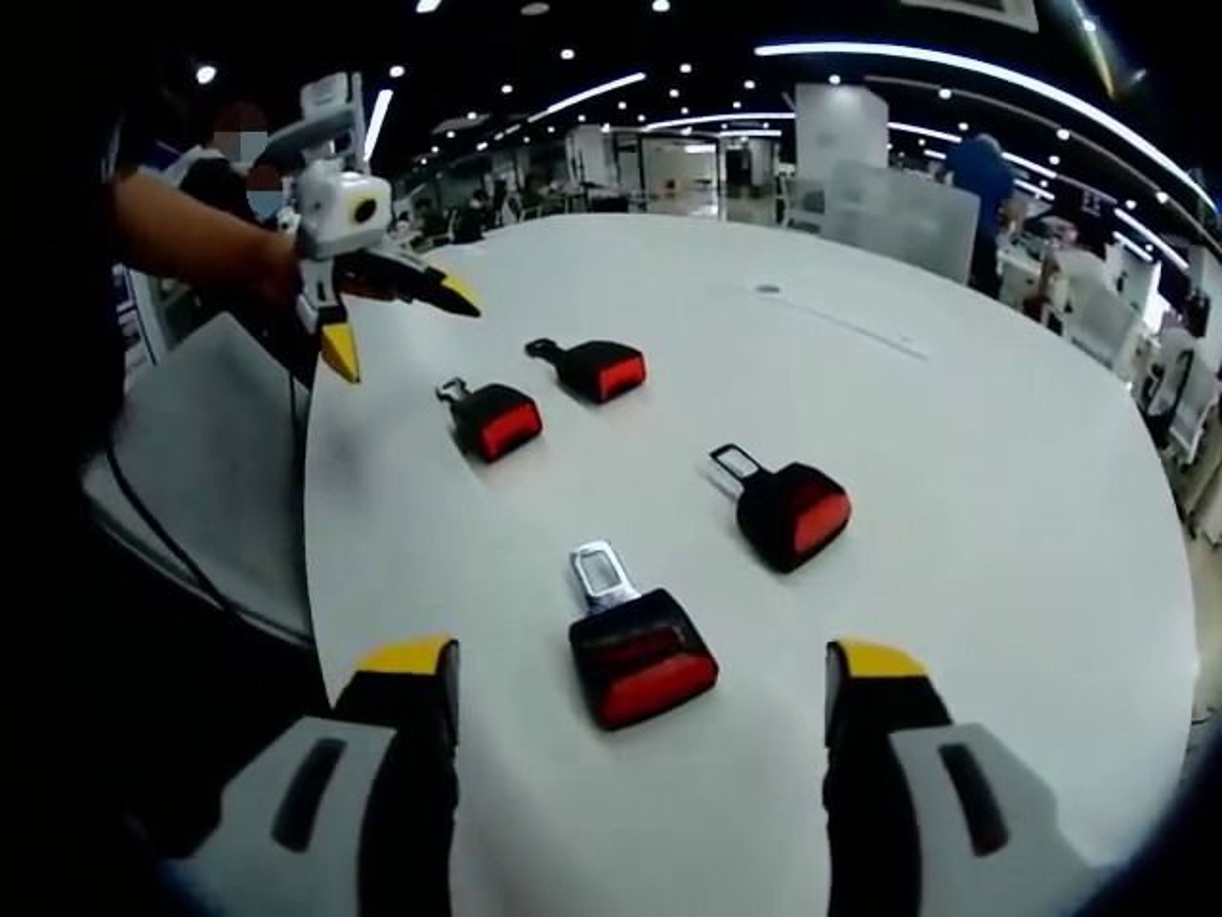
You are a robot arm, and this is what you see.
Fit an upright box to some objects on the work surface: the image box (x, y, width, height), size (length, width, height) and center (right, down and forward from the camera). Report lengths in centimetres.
black red seatbelt buckle: [569, 543, 151, 187], [9.4, 4.8, 2.8], [0.1, 6.8, 16.3] cm
black red seatbelt buckle: [710, 445, 142, 128], [7.1, 4.9, 2.9], [8.6, 2.4, 19.9] cm

